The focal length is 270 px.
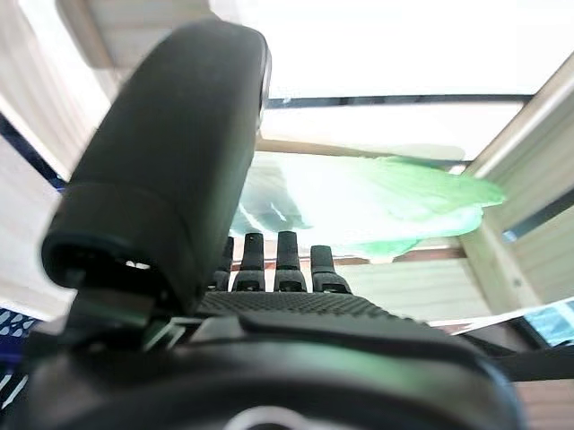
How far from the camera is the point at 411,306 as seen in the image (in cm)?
27.5

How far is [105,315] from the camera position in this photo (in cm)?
5.2

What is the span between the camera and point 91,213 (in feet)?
0.163

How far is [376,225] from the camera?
204 mm

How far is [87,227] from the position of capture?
0.049m

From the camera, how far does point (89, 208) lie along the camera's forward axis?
0.165ft

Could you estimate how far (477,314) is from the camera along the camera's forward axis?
267mm

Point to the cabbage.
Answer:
(377, 202)

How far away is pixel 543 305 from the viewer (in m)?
0.233
